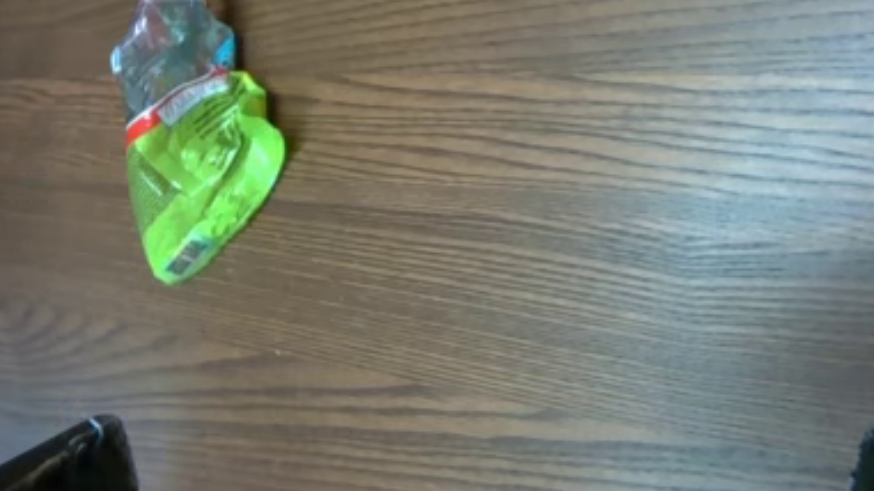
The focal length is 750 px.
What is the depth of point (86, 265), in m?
0.508
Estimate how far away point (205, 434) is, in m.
0.458
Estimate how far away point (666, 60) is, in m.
0.345
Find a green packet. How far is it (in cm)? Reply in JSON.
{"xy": [207, 150], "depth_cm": 40.7}
